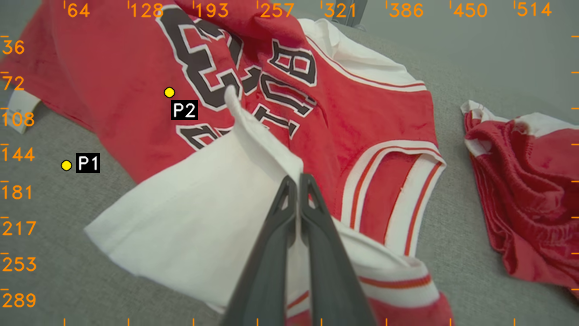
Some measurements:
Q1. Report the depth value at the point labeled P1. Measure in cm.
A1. I'd estimate 15.8 centimeters.

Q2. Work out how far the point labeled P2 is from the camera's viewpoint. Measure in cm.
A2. Depth: 14.5 centimeters.

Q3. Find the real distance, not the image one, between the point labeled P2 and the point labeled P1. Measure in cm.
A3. I'd say 10.0 centimeters.

